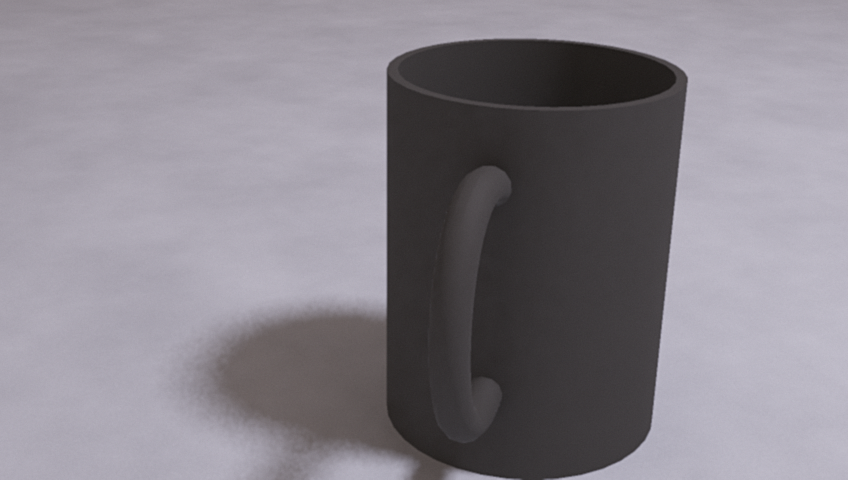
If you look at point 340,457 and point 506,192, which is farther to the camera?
point 340,457

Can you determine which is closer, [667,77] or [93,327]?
[667,77]

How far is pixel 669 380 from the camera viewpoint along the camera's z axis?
0.358 metres

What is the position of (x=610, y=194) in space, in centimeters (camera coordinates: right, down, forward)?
(4.6, -1.1, 27.8)

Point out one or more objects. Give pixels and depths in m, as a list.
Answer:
- mug (539,250): 0.280 m

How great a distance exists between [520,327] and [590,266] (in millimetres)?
24

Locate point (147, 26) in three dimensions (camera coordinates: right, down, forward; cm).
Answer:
(-21.2, -16.4, 85.8)

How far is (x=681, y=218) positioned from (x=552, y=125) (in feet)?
0.788

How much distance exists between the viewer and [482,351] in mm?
294

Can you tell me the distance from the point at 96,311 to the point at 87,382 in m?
0.052

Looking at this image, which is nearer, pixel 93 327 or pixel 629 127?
pixel 629 127

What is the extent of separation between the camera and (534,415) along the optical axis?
298 mm

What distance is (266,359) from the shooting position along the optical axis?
1.206ft

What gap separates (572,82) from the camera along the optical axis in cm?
34.0

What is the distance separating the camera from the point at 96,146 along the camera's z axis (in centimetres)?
57.7

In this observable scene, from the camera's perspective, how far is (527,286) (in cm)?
28.4

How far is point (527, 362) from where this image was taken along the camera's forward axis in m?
0.292

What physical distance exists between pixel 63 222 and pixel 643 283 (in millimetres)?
280
